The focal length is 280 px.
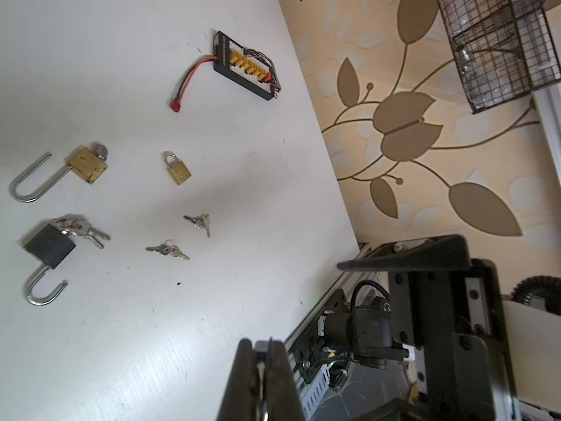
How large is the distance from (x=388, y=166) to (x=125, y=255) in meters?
0.627

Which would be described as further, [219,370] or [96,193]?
[219,370]

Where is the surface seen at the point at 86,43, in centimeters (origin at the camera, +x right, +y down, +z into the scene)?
(-23.9, -19.2, 31.6)

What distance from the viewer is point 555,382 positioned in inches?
6.09

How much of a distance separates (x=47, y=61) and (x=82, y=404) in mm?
336

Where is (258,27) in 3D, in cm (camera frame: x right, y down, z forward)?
(-5.1, -37.7, 59.1)

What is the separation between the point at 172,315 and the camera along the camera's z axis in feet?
1.118

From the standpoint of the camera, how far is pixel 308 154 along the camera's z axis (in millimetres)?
646

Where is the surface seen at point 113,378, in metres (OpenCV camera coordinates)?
(-0.175, 0.163, 0.282)

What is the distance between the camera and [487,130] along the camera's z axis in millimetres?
586

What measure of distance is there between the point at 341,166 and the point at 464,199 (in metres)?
0.294

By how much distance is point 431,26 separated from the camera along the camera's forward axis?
58.6 centimetres

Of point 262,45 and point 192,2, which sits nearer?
point 192,2

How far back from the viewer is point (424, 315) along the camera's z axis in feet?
0.705

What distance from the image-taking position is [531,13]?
18.87 inches

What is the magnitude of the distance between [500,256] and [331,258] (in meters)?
0.367

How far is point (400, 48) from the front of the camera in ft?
2.057

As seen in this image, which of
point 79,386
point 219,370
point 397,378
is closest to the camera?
point 79,386

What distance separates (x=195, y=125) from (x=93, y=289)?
25.1 cm

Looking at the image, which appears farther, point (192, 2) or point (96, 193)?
point (192, 2)

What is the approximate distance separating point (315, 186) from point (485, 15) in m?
0.423

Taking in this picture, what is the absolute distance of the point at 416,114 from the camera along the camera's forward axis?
2.128 feet

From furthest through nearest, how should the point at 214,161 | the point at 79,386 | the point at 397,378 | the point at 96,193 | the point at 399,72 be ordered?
the point at 397,378, the point at 399,72, the point at 214,161, the point at 96,193, the point at 79,386
